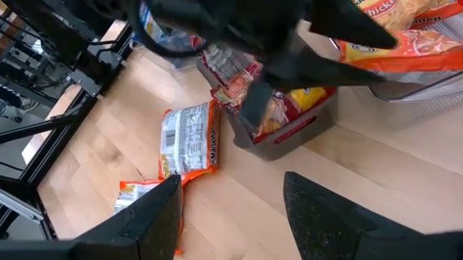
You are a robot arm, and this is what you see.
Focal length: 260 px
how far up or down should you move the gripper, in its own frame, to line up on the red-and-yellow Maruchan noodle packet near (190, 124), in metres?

down 0.068 meters

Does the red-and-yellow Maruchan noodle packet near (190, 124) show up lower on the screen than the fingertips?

no

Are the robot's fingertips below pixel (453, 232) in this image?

no

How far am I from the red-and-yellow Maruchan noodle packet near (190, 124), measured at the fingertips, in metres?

0.324 meters

